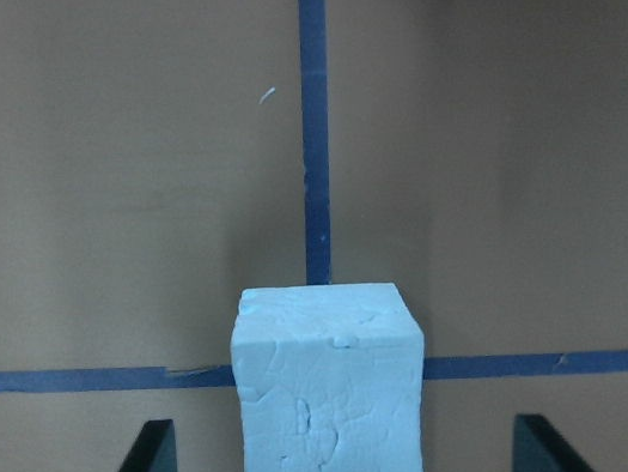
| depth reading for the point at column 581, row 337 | 24 centimetres. |
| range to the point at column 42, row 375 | 24 centimetres. |
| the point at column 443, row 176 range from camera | 23 centimetres. |
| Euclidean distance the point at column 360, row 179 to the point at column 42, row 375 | 16 centimetres. |
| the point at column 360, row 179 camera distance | 23 centimetres. |
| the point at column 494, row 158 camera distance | 22 centimetres. |
